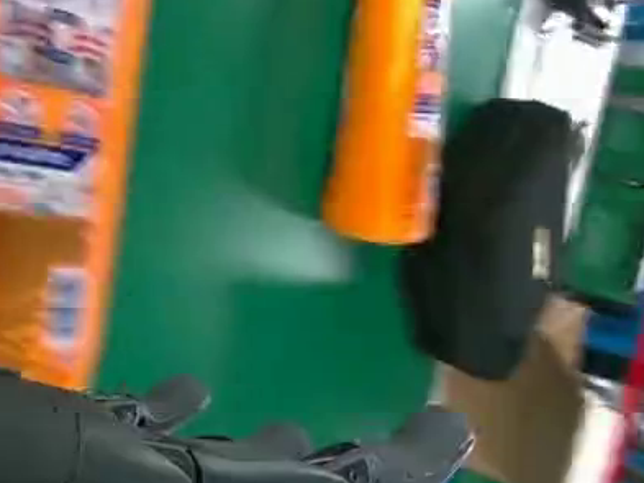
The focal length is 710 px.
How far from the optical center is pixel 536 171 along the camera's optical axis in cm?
70.9

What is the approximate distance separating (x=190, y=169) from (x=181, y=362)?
134 millimetres

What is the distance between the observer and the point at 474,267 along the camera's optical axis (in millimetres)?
680

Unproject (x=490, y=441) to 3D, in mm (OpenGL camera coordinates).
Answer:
(215, -257, -907)

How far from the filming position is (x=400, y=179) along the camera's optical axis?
0.527 meters

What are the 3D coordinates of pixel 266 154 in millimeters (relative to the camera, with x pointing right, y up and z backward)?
(-40, 60, -497)

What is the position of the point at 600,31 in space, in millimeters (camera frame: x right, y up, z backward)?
(349, 263, -907)

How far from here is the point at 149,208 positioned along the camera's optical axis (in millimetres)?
414

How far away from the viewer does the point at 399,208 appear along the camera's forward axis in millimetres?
533

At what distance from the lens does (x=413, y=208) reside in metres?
0.544

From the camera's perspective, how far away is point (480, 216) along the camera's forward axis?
67.1 cm

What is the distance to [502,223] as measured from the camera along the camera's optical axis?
0.676 m

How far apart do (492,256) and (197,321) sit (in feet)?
1.044

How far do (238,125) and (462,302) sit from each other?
33.8cm

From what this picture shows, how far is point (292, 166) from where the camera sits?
0.526 meters
